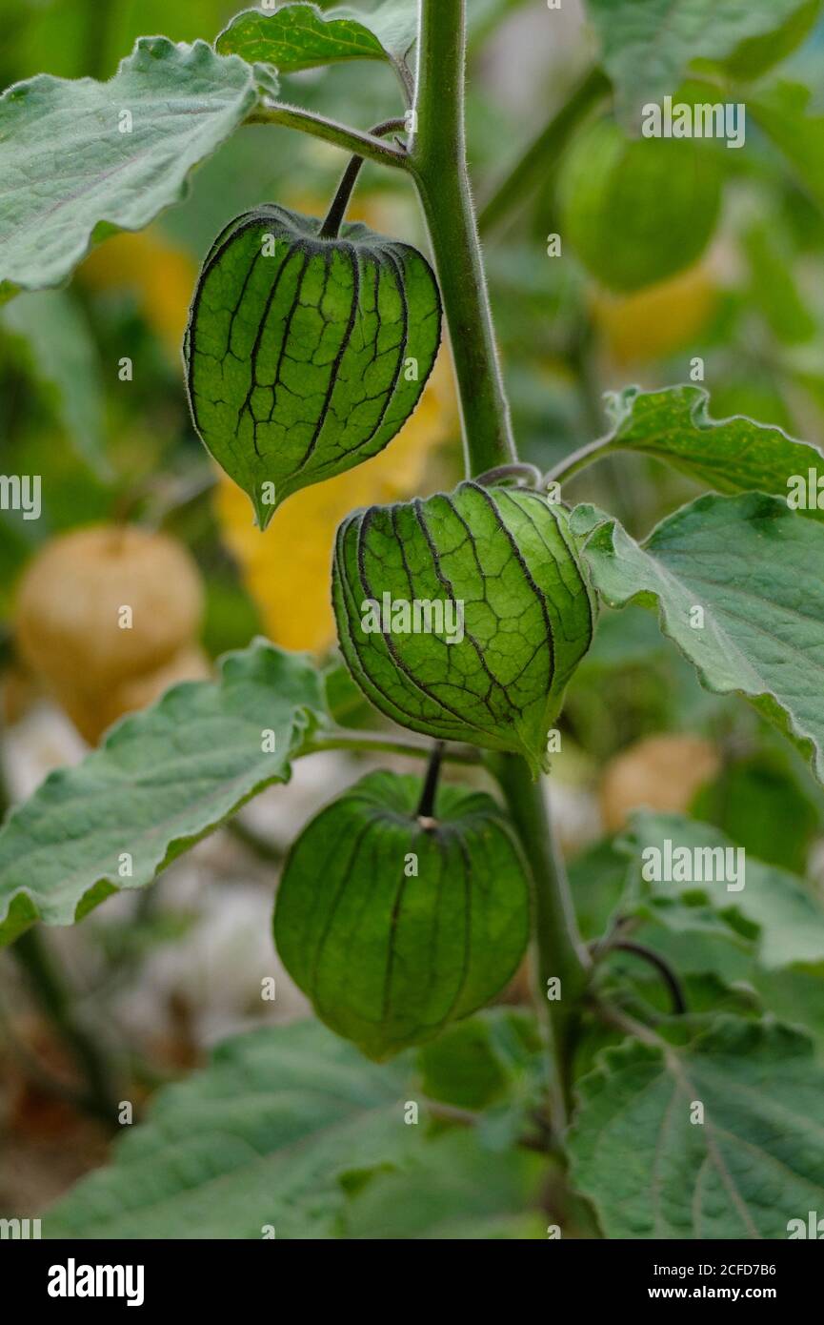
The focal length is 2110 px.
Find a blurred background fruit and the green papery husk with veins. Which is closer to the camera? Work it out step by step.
Blurred background fruit: at (110, 621), depth ≈ 42.0 cm
Green papery husk with veins: at (305, 350), depth ≈ 25.3 cm
Compare the depths: 25.3 < 42.0
Closer: green papery husk with veins
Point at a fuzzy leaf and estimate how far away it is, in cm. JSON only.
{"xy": [247, 1147], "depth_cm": 35.4}
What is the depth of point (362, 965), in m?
0.286
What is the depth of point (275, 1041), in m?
0.385
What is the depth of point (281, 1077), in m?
0.372
